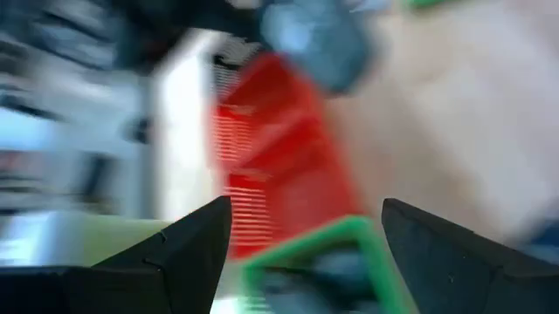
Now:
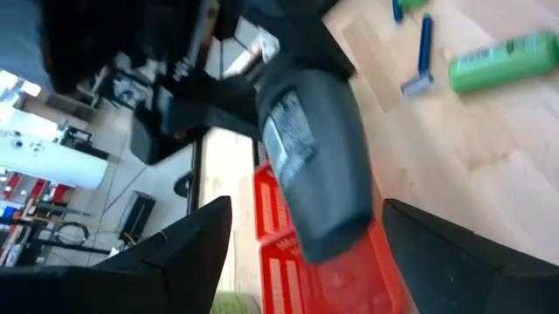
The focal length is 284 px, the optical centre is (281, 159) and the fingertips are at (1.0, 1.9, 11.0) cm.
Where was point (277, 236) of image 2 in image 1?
[241, 164]
